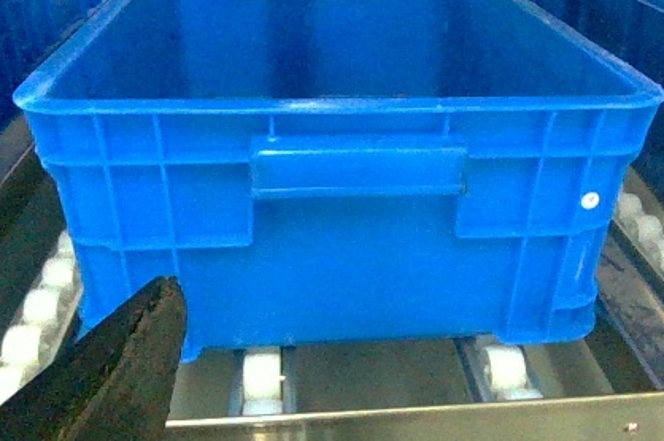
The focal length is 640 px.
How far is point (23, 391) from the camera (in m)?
0.07
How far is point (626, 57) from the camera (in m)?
0.64
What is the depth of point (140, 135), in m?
0.30
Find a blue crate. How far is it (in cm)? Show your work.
Pixel: (362, 148)
Opposite edges: (43, 164), (643, 134)
Size in pixels = sqrt((643 - 43)^2 + (164 - 134)^2) = 601 px
Physical size ≈ 30.0 cm
Distance = focal length * physical size / size in pixels = 640 * 30.0 / 601 = 31.9 cm
